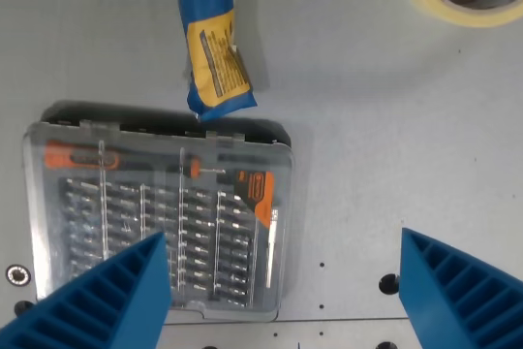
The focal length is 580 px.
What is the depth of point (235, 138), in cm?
38.2
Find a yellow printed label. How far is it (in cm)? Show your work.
Pixel: (220, 78)
Edge pixels: (191, 65), (238, 54)
Span in pixels = √((238 − 191)² + (65 − 54)²) = 48 px
True span ≈ 2.8 cm
Distance from the camera = focal length × true span / span in pixels = 580 × 2.8 / 48 = 33.8 cm
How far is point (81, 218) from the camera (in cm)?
39.2
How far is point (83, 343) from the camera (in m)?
0.11
